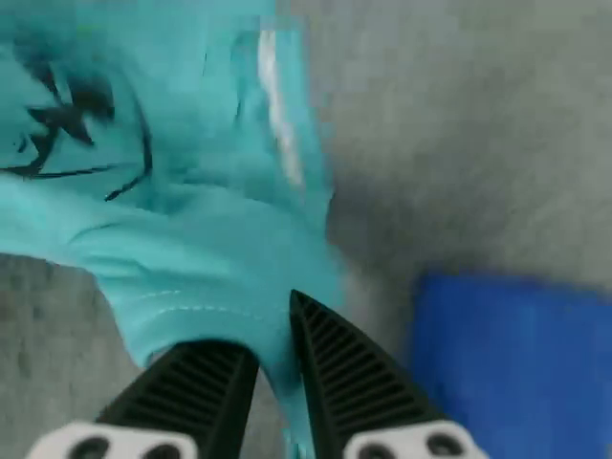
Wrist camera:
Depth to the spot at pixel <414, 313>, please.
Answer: 0.271m
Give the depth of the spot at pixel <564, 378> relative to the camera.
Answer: 0.263m
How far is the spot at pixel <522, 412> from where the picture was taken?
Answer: 0.251m
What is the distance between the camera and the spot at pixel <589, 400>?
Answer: 0.266m
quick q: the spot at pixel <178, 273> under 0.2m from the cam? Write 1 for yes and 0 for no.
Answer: 1
